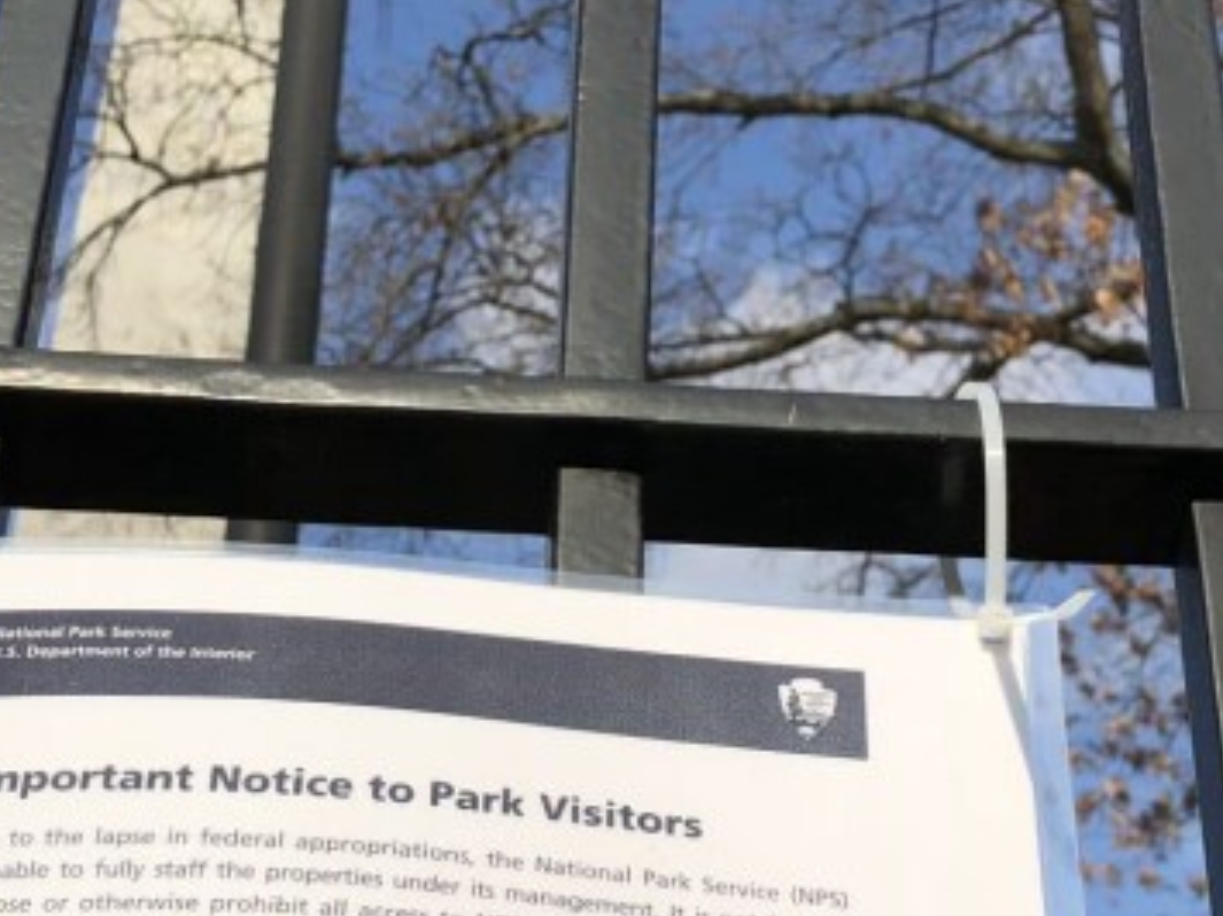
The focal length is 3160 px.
the vertical fence bar located at column 18, row 160 / the white zip tie located at column 993, row 511 distance (metres) ... 0.249
